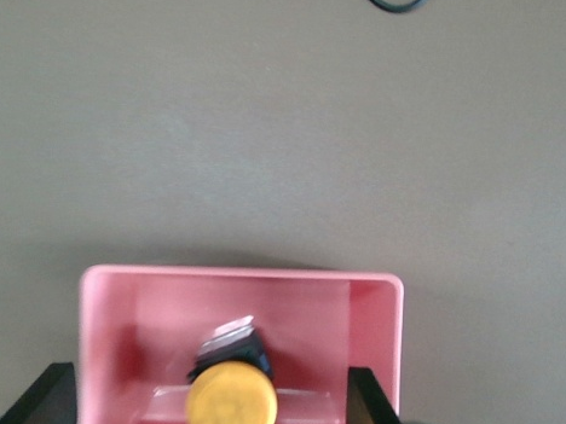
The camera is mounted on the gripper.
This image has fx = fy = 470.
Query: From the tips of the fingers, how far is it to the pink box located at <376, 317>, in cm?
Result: Approximately 10.4 centimeters.
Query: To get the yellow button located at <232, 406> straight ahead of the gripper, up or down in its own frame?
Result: Down.
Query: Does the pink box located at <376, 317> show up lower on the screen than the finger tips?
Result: No.
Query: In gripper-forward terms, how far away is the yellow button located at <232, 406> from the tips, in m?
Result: Roughly 0.028 meters.
